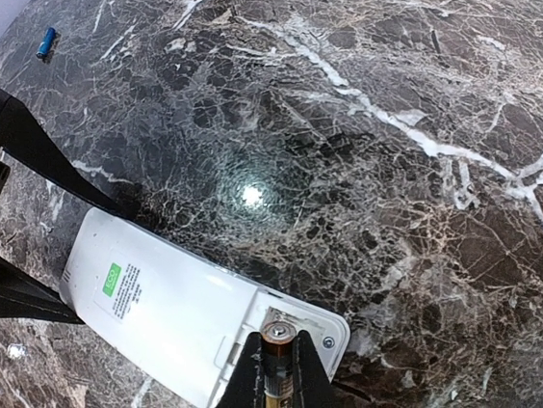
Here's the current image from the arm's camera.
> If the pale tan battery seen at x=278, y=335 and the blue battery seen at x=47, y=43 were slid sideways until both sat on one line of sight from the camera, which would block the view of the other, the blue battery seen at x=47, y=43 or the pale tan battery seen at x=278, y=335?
the pale tan battery
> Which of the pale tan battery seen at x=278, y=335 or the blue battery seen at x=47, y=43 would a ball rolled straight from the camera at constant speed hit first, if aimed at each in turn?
the pale tan battery
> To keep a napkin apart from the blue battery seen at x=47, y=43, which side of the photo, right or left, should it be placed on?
right
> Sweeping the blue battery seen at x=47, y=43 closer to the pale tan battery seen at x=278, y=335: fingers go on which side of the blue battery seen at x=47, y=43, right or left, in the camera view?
left
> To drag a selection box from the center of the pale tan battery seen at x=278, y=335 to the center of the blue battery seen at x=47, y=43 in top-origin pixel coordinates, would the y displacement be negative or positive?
negative
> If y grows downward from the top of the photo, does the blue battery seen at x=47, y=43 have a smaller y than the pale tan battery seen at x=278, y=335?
yes
